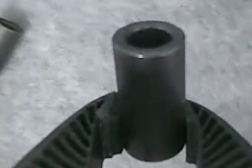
(1) What width must the gripper clear to close on the black cylindrical sleeve at column 147, row 82, in millimeters?
Solution: about 19 millimeters
(2) How far into the scene is the black cylindrical sleeve at column 147, row 82, counting from the camera, in millimeters?
Solution: about 108 millimeters
(3) Determine the length of the black cylindrical sleeve at column 147, row 82. Report lengths in millimeters.
Solution: about 41 millimeters
